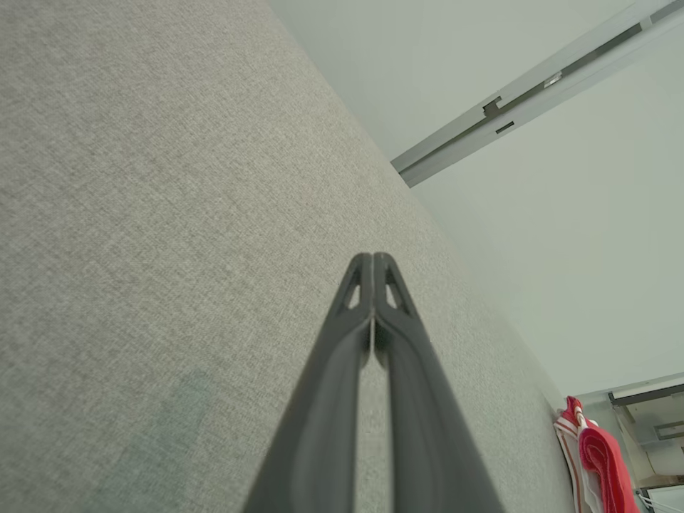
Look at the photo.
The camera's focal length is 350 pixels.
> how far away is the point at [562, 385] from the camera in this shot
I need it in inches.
43.2 inches
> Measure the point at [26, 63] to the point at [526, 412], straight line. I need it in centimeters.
51.6 centimeters
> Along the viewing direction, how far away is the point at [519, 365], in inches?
18.0 inches
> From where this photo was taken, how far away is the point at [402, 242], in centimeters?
33.1 centimeters
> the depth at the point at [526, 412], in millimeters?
404 millimeters
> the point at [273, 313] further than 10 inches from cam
No
